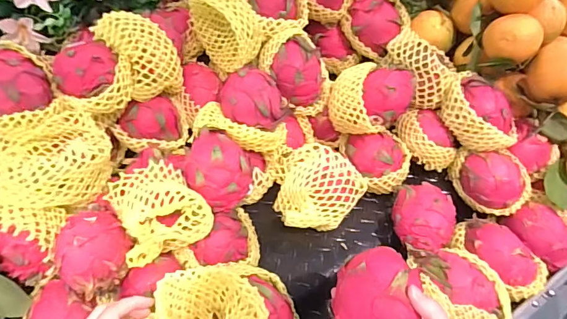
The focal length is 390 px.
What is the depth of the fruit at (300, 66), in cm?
60.2
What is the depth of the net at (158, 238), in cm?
46.7
